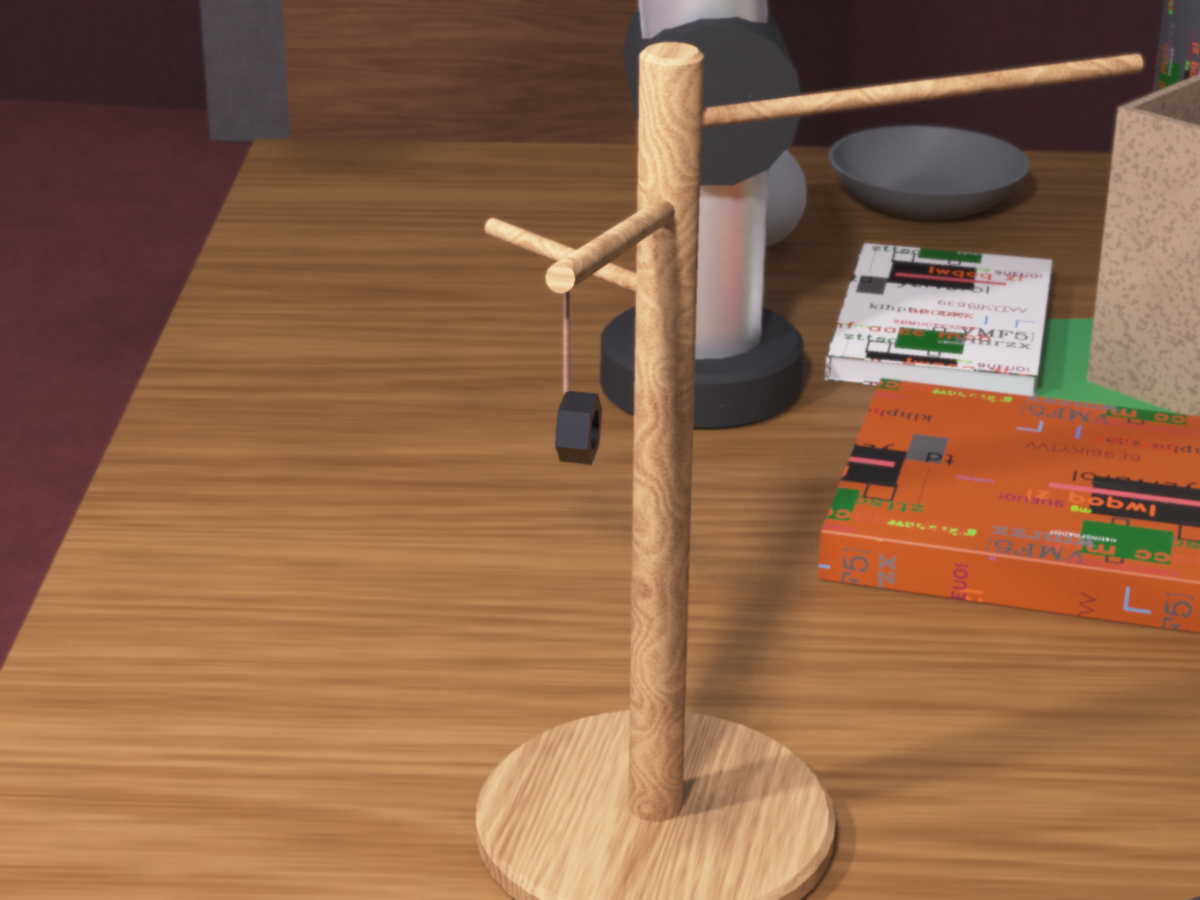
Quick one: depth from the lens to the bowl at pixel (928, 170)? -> 5.5 ft
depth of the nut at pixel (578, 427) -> 2.3 ft
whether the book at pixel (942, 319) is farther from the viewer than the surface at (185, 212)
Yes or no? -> No
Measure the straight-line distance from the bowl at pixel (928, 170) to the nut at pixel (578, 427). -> 3.3 ft
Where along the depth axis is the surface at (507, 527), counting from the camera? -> 4.0 ft
